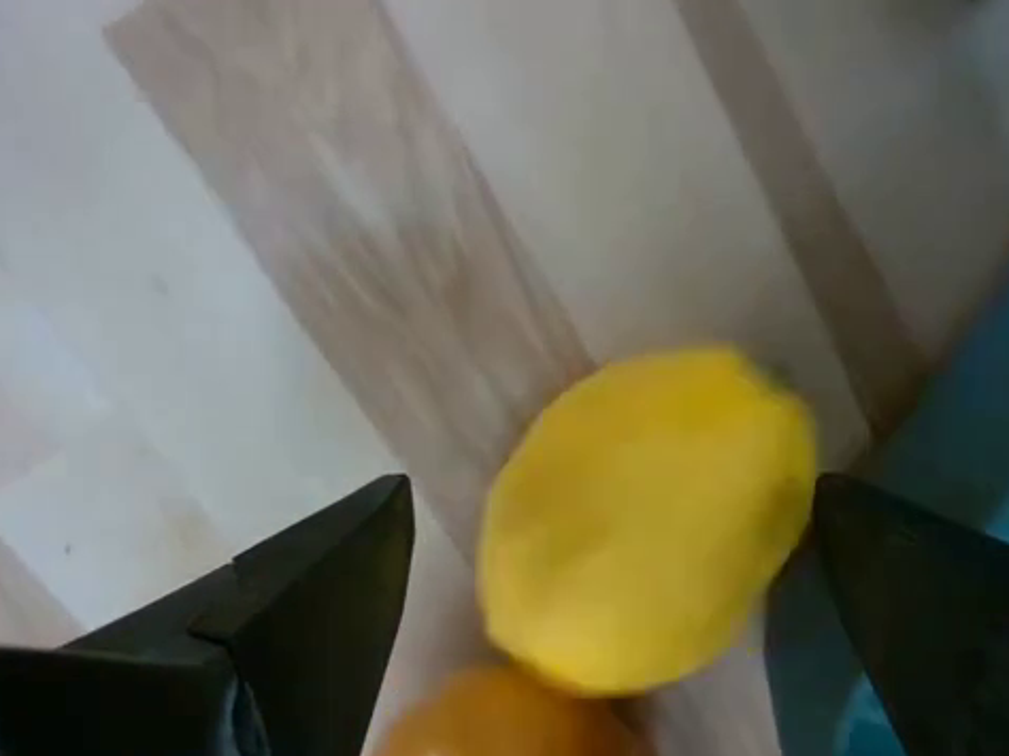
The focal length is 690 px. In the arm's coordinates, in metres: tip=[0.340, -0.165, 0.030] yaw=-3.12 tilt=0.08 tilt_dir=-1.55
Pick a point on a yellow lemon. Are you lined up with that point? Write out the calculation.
Yellow lemon: at (648, 518)
Going straight down, the gripper lands at: (612, 512)
Offset right in the picture ≈ 0.005 m
Offset up in the picture ≈ 0.001 m
Picture right, in the arm's axes = (cos(yaw), sin(yaw)) = (cos(-3.12), sin(-3.12)) = (-1.000, -0.022)
Picture up, in the arm's axes = (-sin(yaw), cos(yaw)) = (0.022, -1.000)
Move = offset right × picture right + offset up × picture up = 0.005 × (-1.000, -0.022) + 0.001 × (0.022, -1.000) = (-0.005, -0.001) m
Goal = tip + move = (0.340, -0.165) + (-0.005, -0.001) = (0.335, -0.166) m
Distance to move = √((-0.005)² + (-0.001)²) = 0.005 m
Lined up (within 0.02 m)? 0.005 < 0.02, so yes
